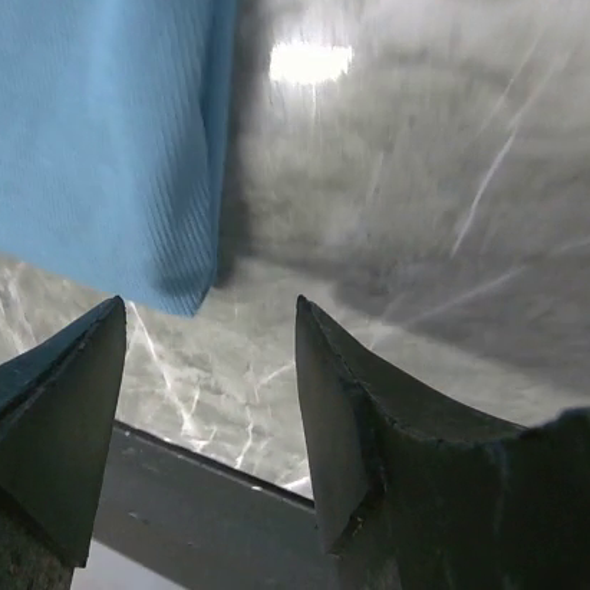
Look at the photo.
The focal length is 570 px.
1. Can you tell me the distance from the gripper's fingers to the cloth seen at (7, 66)?
(A) 11.7 cm
(B) 8.2 cm
(C) 16.9 cm
B
